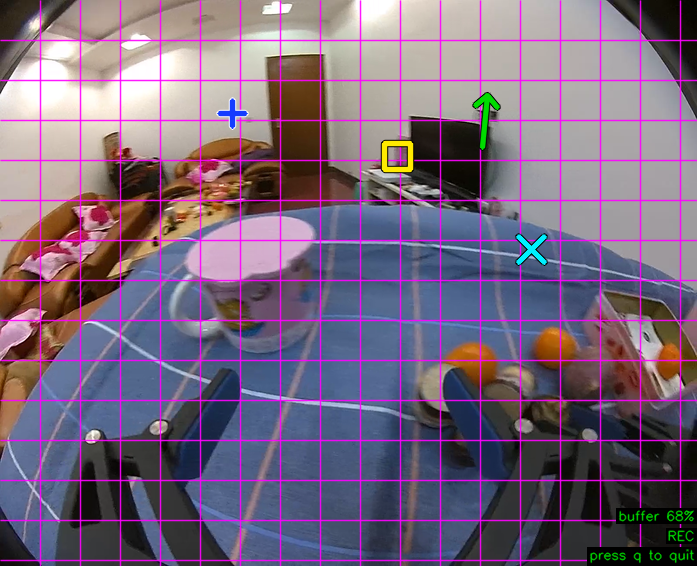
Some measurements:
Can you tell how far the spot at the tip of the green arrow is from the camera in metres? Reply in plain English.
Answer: The depth is 1.1 m.
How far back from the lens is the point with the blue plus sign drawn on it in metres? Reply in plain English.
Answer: 3.0 m from the camera.
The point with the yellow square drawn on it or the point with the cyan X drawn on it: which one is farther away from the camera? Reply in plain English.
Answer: The point with the yellow square drawn on it, it's more distant.
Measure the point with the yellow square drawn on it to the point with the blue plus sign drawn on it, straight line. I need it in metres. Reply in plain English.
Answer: About 2.7 m apart.
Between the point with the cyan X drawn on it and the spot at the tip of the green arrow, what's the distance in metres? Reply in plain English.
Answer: Straight line: 1.6 m.
